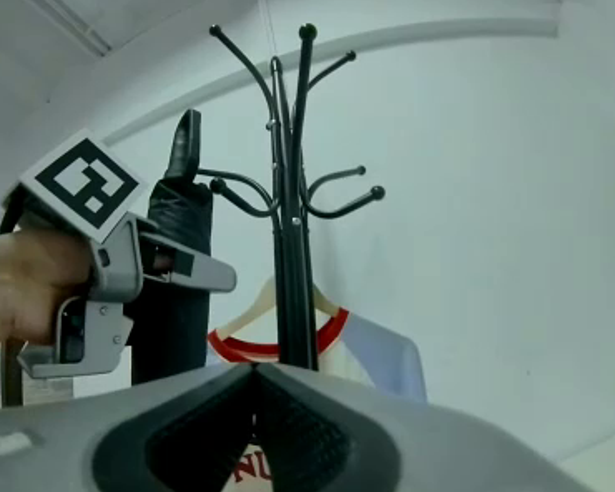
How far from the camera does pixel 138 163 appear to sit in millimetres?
1019

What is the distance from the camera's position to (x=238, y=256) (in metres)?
0.752

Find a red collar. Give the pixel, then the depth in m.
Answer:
(333, 331), 0.444 m

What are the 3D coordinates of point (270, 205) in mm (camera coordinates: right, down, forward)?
(-58, -65, 390)

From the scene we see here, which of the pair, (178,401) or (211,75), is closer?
(178,401)

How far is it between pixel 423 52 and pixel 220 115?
88.1cm

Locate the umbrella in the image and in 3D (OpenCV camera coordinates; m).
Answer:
(168, 333), at (-0.115, 0.076, 0.186)

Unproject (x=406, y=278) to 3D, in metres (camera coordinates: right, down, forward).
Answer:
(0.257, 0.084, 0.650)

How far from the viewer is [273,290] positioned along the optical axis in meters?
0.408

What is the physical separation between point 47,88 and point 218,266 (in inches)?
161.29

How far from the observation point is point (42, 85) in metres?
1.721

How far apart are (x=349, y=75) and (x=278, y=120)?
657 millimetres

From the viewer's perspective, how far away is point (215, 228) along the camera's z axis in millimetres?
801

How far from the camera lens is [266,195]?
40.3cm

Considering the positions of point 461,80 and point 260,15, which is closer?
point 461,80

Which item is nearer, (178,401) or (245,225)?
(178,401)

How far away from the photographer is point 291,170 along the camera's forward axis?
37.9 centimetres

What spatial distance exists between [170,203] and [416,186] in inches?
26.49

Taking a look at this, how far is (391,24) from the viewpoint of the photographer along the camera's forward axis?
32.72 inches
